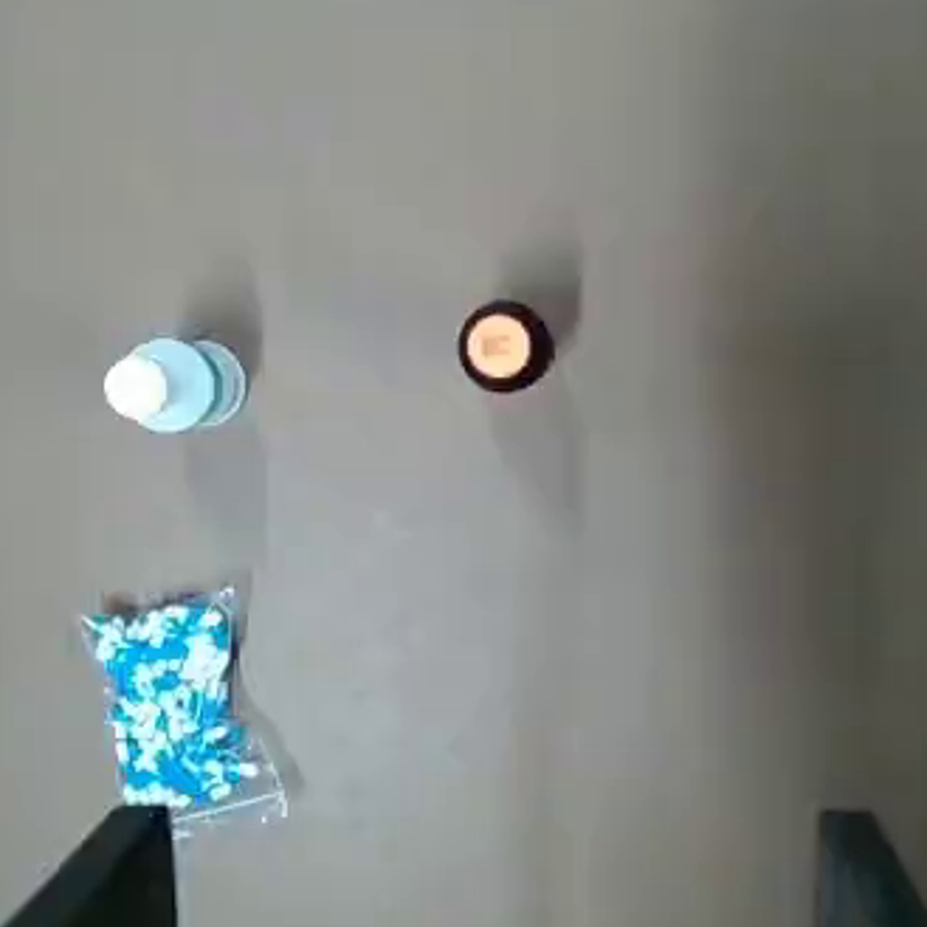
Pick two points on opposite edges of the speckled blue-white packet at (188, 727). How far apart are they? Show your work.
Real size ≈ 12.6 cm
Endpoints: (158, 606), (211, 817)
Size in pixels = √((211 - 158)² + (817 - 606)²) = 218 px
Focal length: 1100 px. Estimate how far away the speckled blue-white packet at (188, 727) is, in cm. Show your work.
Distance = focal length · real size / size in pixels = 1100 · 12.6 / 218 = 63.6 cm
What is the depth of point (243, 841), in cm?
63.2
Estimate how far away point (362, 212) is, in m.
0.60
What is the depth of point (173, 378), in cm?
52.5
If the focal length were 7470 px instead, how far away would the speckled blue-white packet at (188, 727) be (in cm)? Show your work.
Distance = focal length · real size / size in pixels = 7470 · 12.6 / 218 = 431.8 cm
